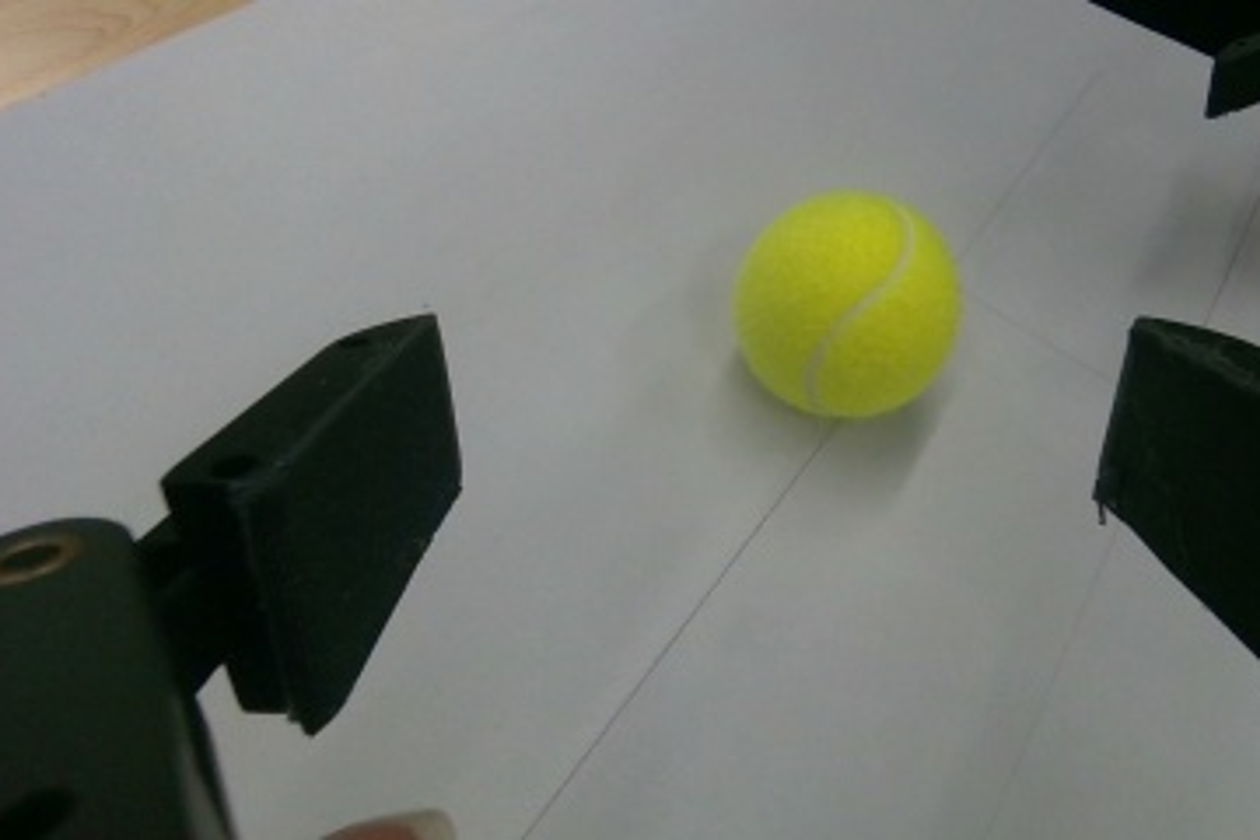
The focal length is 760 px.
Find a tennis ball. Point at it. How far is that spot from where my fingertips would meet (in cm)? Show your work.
Where the fingertips would meet: at (765, 387), depth: about 10.8 cm
Tennis ball: at (848, 302), depth: about 20.0 cm
Ahead = object depth - fingertip depth = 20.0 - 10.8 = 9.2 cm
Right of the fingertips: about 2.6 cm
Down from the fingertips: about -2.6 cm
Straight-line distance = sqrt(ahead^2 + right^2 + down^2) = sqrt(9.2^2 + 2.6^2 + (-2.6)^2) = 9.9 cm
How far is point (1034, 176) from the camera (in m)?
0.335
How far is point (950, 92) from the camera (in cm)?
36.0
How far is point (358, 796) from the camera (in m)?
0.172
